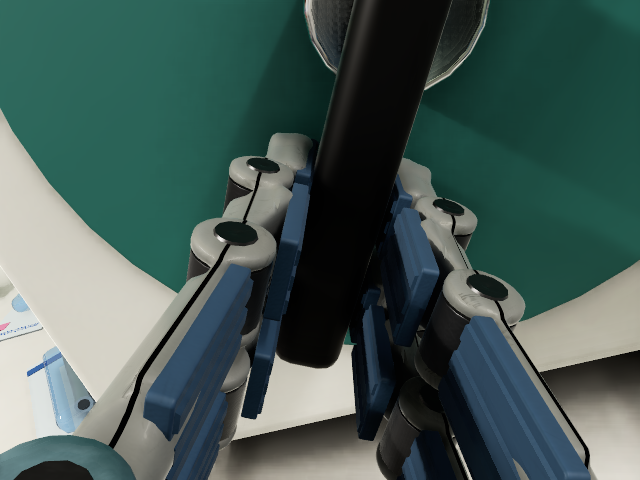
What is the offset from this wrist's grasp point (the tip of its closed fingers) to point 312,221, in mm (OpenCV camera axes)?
(-5, -8, -13)

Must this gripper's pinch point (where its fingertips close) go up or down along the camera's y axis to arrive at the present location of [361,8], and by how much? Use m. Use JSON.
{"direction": "up", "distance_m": 0.051}

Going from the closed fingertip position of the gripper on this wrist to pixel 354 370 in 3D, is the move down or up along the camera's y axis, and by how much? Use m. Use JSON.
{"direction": "down", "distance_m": 0.030}

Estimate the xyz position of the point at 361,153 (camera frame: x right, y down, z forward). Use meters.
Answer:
(0.010, -0.020, 0.126)

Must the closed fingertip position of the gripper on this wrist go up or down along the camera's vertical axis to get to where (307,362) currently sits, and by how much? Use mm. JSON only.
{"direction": "down", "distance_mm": 32}

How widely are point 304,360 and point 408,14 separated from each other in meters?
0.094

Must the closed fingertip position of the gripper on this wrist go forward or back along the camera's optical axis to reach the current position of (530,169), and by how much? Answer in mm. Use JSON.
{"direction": "forward", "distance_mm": 26}

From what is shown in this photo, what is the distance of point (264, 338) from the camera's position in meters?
0.118

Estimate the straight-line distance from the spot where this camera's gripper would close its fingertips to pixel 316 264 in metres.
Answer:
0.010

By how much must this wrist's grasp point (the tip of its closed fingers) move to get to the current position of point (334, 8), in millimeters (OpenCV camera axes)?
(0, -57, -22)

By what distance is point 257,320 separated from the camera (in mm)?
101

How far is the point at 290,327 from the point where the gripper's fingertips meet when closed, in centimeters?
2.4

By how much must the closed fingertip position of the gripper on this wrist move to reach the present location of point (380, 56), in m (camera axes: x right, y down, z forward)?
(0.009, -0.042, -0.033)

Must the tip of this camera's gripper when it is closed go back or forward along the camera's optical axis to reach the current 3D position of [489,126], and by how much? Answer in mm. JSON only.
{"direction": "forward", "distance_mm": 20}

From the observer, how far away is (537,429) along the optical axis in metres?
0.072

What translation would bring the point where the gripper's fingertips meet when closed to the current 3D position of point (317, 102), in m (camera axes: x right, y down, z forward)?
(-0.004, -0.045, 0.019)

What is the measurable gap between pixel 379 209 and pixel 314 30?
0.045 m

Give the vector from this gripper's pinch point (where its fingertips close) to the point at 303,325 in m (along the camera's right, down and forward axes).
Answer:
(-0.008, 0.020, 0.000)

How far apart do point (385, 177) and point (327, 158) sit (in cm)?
1.4

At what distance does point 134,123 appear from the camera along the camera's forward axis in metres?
0.173
